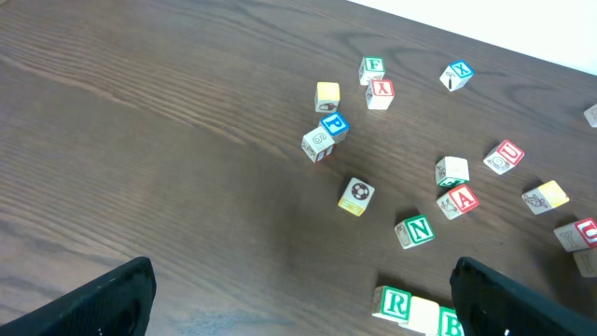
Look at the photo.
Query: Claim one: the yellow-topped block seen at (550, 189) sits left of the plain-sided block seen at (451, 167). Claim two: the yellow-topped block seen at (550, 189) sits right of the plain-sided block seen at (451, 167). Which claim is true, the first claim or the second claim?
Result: the second claim
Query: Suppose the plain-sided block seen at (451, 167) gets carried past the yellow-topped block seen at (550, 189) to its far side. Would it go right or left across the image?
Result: right
